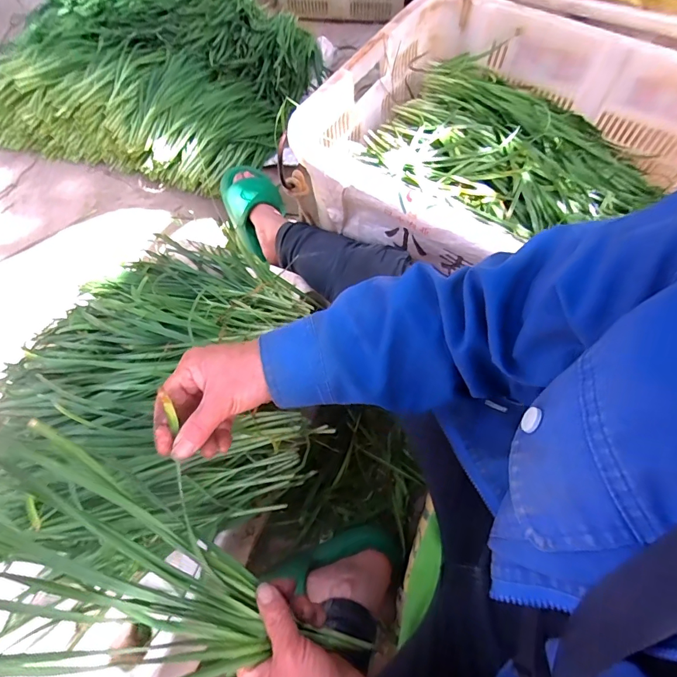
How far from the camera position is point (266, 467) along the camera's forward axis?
1.730 ft

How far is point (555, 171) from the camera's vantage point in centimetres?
70.4

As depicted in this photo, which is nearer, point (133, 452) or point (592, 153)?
point (133, 452)

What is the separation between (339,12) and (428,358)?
135.6cm

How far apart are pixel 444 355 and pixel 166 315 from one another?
379 millimetres

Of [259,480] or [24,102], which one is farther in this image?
[24,102]

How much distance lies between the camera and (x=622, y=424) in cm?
19.0

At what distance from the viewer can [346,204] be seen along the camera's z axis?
599mm

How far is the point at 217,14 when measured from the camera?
100.7cm

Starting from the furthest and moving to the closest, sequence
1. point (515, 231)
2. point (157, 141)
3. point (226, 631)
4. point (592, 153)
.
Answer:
point (157, 141) → point (592, 153) → point (515, 231) → point (226, 631)

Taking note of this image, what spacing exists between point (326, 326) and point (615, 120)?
28.46 inches

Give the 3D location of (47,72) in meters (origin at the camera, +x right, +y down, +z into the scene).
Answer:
(-0.607, -0.555, 0.862)

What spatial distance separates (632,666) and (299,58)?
1352mm

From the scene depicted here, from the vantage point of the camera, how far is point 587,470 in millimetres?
201

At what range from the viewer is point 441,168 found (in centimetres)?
66.9

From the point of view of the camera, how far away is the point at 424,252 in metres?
0.596

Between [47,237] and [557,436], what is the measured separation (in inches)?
43.44

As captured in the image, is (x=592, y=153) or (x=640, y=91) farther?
(x=592, y=153)

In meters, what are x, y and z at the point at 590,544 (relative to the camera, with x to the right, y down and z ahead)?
(0.120, 0.098, 0.205)

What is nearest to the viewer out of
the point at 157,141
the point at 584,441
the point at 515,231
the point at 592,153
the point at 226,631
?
the point at 584,441

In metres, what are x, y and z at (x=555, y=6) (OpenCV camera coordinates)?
(0.360, -0.552, 0.691)

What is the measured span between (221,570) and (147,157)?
2.954ft

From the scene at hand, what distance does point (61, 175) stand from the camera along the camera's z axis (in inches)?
40.55
